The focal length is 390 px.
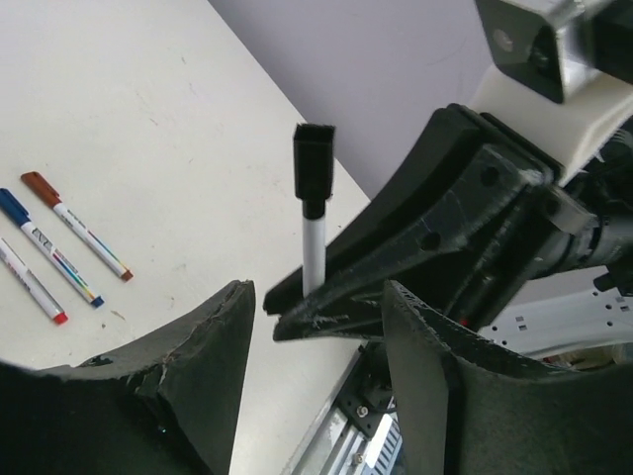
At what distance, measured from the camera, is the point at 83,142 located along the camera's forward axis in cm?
43.0

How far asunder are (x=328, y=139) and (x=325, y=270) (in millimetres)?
71

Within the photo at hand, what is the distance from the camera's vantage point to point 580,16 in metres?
0.12

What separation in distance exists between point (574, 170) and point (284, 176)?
0.50 metres

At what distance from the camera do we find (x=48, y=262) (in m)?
0.36

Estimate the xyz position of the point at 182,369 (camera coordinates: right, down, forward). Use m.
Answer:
(-0.025, 0.024, 0.072)

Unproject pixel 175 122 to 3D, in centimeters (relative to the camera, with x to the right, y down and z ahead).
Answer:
(-19.3, -16.3, 52.7)

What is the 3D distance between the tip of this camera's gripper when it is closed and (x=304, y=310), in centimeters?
2.4

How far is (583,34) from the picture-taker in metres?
0.12

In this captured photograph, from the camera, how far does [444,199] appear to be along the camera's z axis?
0.16m

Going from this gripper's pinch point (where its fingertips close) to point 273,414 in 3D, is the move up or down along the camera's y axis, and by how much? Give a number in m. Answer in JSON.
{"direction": "down", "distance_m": 0.172}

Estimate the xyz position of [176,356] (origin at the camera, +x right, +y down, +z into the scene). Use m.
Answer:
(-0.027, 0.022, 0.075)

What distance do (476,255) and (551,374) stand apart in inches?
4.19

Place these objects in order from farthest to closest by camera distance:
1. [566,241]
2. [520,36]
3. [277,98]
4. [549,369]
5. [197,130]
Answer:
[277,98] > [197,130] > [566,241] > [520,36] > [549,369]

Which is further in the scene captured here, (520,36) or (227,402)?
(520,36)

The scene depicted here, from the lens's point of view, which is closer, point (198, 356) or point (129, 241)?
point (198, 356)

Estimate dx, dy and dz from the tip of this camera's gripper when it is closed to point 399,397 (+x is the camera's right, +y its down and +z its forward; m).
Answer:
(0.024, 0.027, -0.037)

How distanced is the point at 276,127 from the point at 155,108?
206 millimetres

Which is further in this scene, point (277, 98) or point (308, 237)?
point (277, 98)

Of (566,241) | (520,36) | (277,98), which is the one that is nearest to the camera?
(520,36)

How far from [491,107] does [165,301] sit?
0.36 m

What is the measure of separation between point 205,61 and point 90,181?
313 mm

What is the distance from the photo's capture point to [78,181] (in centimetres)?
40.8

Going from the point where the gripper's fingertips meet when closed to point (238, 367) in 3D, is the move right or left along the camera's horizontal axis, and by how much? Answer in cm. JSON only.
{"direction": "left", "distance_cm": 2.4}

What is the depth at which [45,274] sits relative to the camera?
0.35 m

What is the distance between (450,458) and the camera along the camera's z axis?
2.78 inches

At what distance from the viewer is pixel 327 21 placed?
656 millimetres
